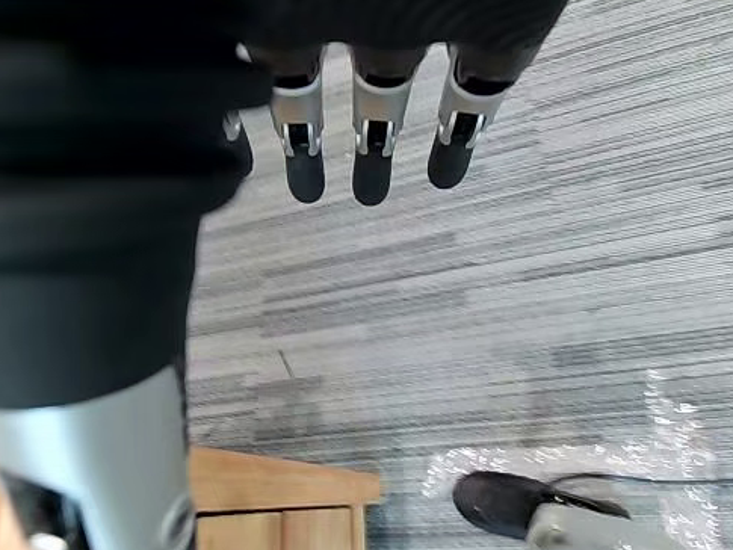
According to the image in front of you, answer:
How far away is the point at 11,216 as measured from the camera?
0.160ft

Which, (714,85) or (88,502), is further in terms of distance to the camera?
(714,85)

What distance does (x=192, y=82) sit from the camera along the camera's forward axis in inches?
2.21

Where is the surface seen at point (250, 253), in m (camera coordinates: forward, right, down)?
(0.887, -0.228, -0.042)

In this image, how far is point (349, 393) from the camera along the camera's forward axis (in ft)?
2.377

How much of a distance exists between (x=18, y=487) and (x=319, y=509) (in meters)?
0.481

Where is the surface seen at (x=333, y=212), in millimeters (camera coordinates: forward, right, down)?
(864, -63, -116)

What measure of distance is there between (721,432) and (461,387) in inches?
12.54

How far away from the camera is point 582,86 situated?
2.629ft

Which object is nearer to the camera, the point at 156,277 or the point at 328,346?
the point at 156,277

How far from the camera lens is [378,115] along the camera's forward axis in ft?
0.504

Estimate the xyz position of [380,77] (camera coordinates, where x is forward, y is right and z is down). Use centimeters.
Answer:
(13.6, 0.4, -5.6)

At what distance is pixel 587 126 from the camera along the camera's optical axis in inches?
30.51

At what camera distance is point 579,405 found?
0.630 metres

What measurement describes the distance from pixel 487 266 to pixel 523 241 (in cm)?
6.8

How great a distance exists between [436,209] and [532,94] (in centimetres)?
25.7

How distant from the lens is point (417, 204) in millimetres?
816

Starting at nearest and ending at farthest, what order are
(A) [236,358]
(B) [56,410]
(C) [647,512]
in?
(B) [56,410], (C) [647,512], (A) [236,358]

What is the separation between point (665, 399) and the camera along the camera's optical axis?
60.5 cm

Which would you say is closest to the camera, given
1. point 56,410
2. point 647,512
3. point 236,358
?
point 56,410

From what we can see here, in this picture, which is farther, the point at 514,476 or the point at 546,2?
the point at 514,476

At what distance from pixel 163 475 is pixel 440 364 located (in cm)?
65.0
